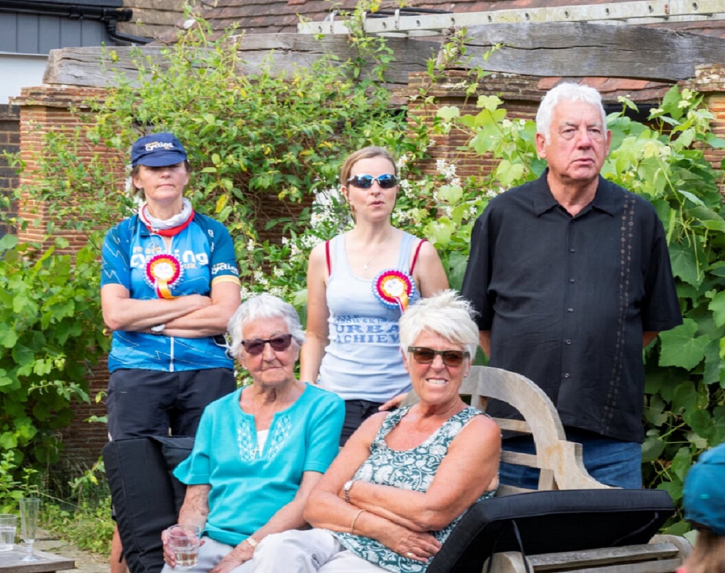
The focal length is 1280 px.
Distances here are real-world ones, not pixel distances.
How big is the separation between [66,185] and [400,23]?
2448mm

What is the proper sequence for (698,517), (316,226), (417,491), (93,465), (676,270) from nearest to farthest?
(698,517) < (417,491) < (676,270) < (316,226) < (93,465)

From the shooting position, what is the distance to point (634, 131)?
560 centimetres

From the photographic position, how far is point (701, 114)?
5.44m

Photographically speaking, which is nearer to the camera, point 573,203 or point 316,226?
point 573,203

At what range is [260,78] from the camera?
8.20 metres

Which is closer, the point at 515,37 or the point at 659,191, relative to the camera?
the point at 659,191

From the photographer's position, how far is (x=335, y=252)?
4.56 metres

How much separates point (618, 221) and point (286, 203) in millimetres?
4990

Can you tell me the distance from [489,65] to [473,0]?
1.22m

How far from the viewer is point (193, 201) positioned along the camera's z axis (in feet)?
25.5

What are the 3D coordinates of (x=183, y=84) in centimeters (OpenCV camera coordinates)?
(-112, -127, 802)

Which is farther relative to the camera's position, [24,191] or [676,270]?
[24,191]

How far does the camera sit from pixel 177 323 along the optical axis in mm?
4965

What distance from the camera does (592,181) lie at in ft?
12.6

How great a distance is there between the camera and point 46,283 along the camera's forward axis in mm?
7648

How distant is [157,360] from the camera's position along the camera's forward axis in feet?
16.4

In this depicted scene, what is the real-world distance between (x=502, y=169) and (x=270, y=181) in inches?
107

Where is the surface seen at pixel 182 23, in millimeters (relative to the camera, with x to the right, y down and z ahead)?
(-1680, -2454, 11938)

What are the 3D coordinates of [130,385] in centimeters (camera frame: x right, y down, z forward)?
(-90, 38, 497)

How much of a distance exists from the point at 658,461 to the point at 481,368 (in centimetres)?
159

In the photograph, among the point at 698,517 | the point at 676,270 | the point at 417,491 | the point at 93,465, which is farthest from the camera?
the point at 93,465

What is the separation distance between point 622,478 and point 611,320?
19.3 inches
